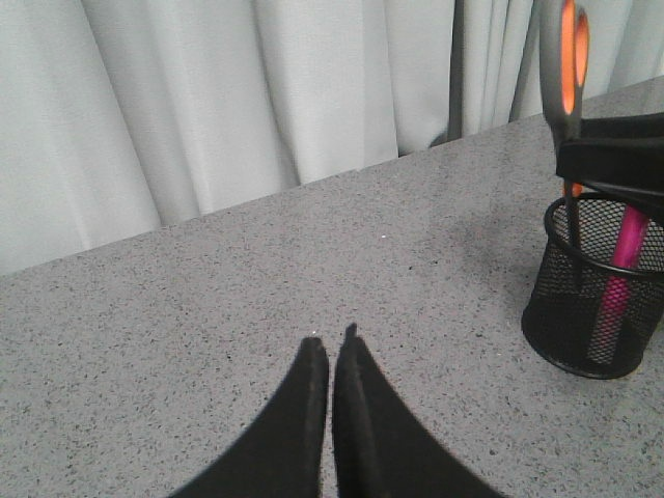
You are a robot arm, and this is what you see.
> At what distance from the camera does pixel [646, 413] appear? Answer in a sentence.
I'd say 32.4 cm.
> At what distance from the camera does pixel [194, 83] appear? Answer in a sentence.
I'd say 45.0 cm.
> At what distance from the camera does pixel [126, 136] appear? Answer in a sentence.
I'd say 45.3 cm.
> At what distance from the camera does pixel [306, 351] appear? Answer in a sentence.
I'd say 10.2 cm.
